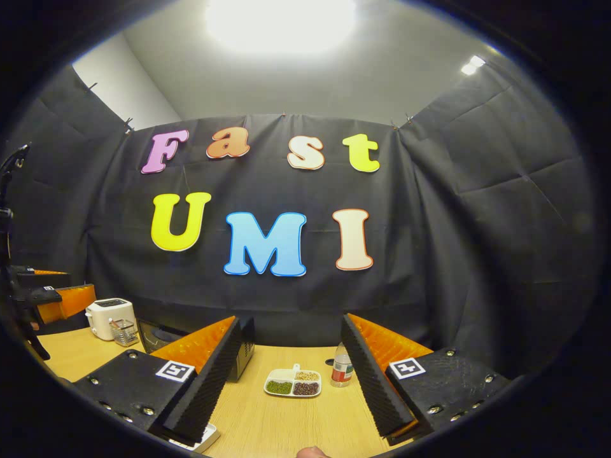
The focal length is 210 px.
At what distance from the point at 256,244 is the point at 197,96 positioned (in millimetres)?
2394

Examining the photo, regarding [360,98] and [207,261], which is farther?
[360,98]

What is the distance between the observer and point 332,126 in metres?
1.014

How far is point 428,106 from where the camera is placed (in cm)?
77.9

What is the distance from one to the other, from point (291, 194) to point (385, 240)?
0.456 metres

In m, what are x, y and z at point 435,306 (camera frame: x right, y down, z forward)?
(0.538, 0.347, 0.653)

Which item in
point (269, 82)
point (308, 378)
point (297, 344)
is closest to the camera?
point (308, 378)

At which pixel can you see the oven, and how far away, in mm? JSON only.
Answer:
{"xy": [158, 334], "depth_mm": 360}

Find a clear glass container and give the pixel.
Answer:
(123, 331)

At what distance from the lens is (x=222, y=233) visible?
0.801m

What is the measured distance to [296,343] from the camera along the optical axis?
0.685 meters

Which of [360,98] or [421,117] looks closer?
[421,117]

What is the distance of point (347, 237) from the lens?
2.688 feet

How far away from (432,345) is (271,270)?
0.791 metres

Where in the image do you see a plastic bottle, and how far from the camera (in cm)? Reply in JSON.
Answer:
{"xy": [342, 369], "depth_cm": 38.3}

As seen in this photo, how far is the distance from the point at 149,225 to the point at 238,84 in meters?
2.033

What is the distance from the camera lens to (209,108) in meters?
1.957

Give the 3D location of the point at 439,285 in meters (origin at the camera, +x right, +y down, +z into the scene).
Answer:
(0.540, 0.247, 0.661)

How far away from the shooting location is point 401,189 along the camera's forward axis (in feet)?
2.946

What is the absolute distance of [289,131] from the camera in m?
0.978
